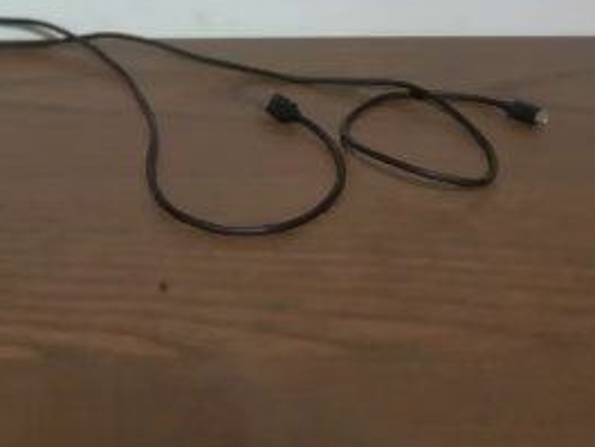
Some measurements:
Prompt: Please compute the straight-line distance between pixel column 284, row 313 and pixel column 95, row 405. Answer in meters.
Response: 0.093

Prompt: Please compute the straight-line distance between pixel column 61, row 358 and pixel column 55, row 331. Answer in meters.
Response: 0.018

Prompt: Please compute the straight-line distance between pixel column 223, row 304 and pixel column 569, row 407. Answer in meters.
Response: 0.158

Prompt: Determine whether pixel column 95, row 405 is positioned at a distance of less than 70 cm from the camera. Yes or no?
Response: Yes.

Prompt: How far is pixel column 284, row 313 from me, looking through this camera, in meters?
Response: 0.347

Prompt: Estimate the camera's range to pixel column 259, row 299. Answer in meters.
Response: 0.354

